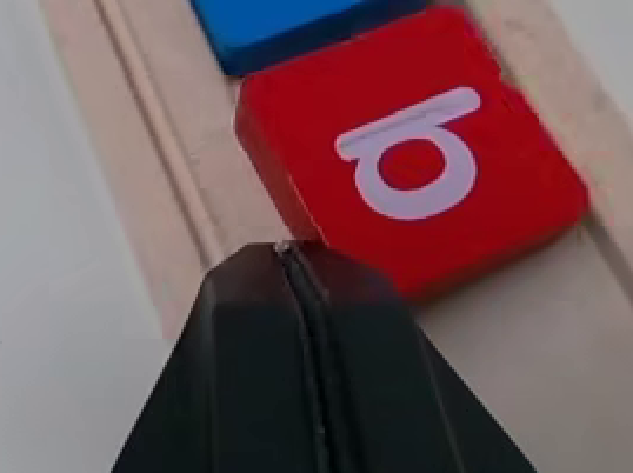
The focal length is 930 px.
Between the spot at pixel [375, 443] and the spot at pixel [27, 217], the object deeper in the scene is the spot at pixel [27, 217].
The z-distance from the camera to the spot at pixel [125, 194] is 11 cm.
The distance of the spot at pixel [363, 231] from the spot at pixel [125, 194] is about 3 cm.
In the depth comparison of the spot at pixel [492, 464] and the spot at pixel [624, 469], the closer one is the spot at pixel [492, 464].
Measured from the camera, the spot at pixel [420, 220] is 11 cm away.
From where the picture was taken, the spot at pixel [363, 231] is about 10 cm away.
